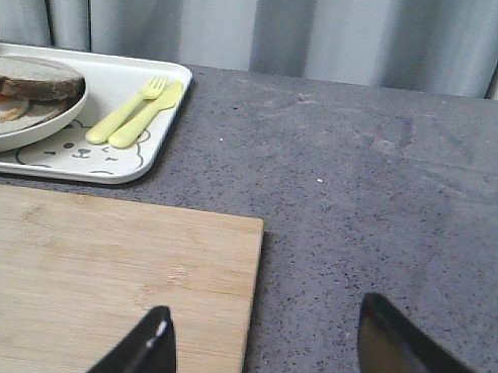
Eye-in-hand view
1. Let me know the depth of the cutting board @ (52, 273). (in centimetres) Answer in JSON.
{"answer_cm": 33.3}
2. Looking at the image, how far left or right of the fingertips is the top bread slice? (in centimetres) Answer in JSON. Count right as positive.
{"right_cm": -22.9}
3. Is the top bread slice still farther away than 30 centimeters along the line the tool tip is pointing? Answer in JSON.
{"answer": true}
4. Tell me which way, left or right, the TCP should go for the tray @ (63, 157). Answer in JSON.
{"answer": "left"}
5. Does reaching the cutting board mean moving the hand left or right? Answer in JSON.
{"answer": "left"}
6. Looking down the gripper's axis, how far ahead of the tips is the tray @ (63, 157)? (in centimetres) Answer in JSON.
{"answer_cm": 35.2}
